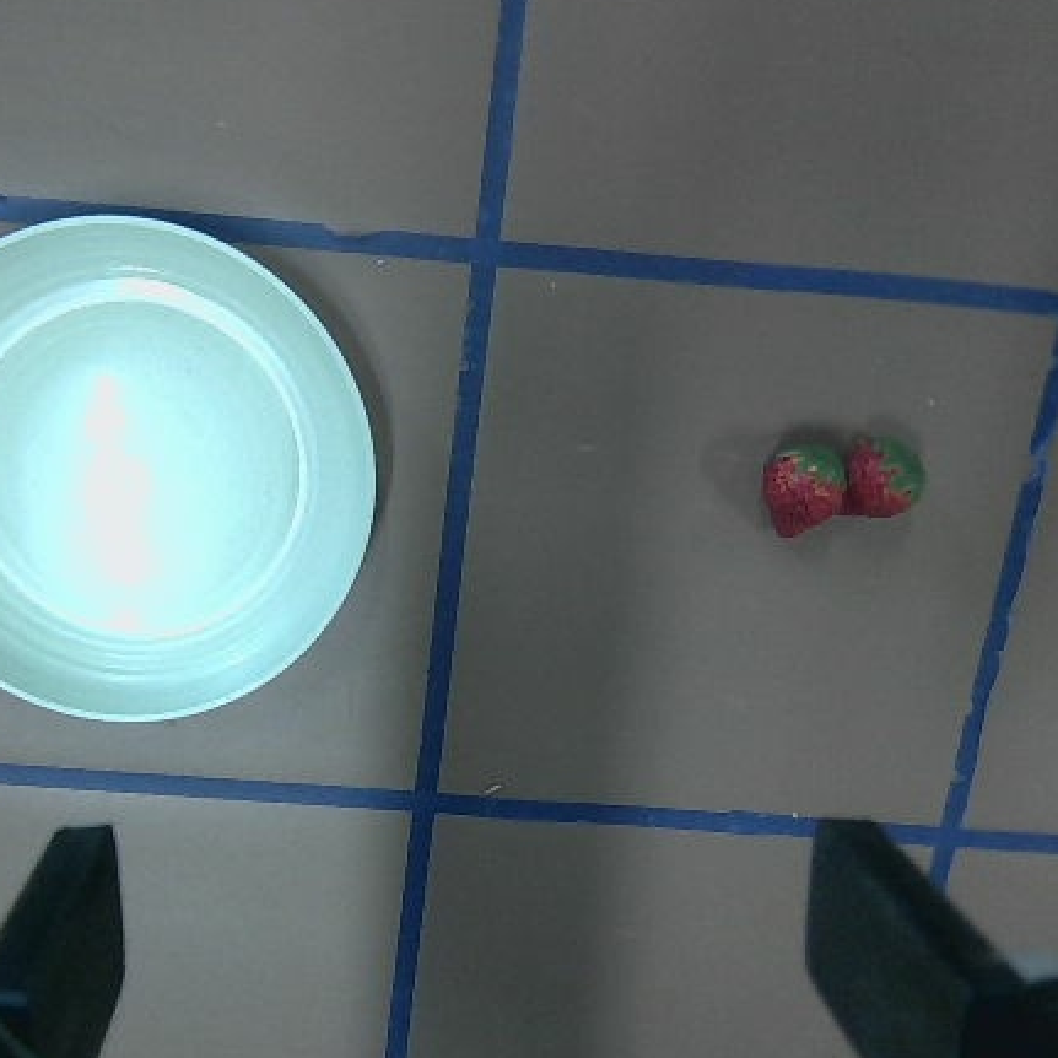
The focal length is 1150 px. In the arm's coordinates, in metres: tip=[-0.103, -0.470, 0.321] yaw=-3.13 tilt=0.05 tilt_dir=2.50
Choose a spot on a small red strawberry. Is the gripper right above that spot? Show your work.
Small red strawberry: at (806, 474)
Going straight down, the gripper lands at: (394, 479)
Error right in the image ~ 0.161 m
Error up in the image ~ 0.002 m
Image right, in the arm's axes = (cos(yaw), sin(yaw)) = (cos(-3.13), sin(-3.13)) = (-1.000, -0.012)
Image up, in the arm's axes = (-sin(yaw), cos(yaw)) = (0.012, -1.000)
Move = error right * image right + error up * image up = 0.161 * (-1.000, -0.012) + 0.002 * (0.012, -1.000) = (-0.161, -0.004) m
Goal = tip + move = (-0.103, -0.470) + (-0.161, -0.004) = (-0.264, -0.474) m
Length of the move = sqrt((-0.161)**2 + (-0.004)**2) = 0.161 m
Lined up (within 0.02 m)? 0.161 >= 0.02, so no
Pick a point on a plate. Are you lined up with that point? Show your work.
Plate: at (119, 460)
Going straight down, the gripper lands at: (394, 479)
Error right in the image ~ -0.110 m
Error up in the image ~ 0.012 m
Image right, in the arm's axes = (cos(yaw), sin(yaw)) = (cos(-3.13), sin(-3.13)) = (-1.000, -0.012)
Image up, in the arm's axes = (-sin(yaw), cos(yaw)) = (0.012, -1.000)
Move = error right * image right + error up * image up = -0.110 * (-1.000, -0.012) + 0.012 * (0.012, -1.000) = (0.110, -0.011) m
Goal = tip + move = (-0.103, -0.470) + (0.110, -0.011) = (0.007, -0.481) m
Length of the move = sqrt(0.110**2 + (-0.011)**2) = 0.111 m
Lined up (within 0.02 m)? 0.111 >= 0.02, so no
